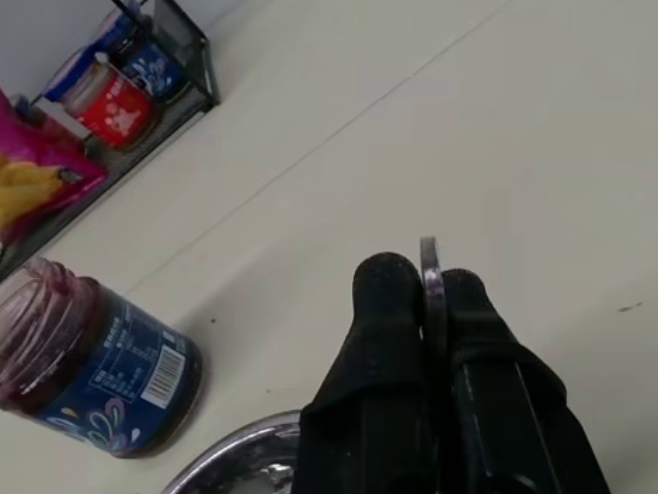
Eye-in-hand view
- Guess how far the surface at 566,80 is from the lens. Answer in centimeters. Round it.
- roughly 23 cm
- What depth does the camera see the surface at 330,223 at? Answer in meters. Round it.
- roughly 0.27 m
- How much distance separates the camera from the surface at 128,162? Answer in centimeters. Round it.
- roughly 51 cm
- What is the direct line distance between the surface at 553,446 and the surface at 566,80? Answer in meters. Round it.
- roughly 0.21 m
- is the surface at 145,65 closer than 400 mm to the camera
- no
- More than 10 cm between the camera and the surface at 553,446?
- no
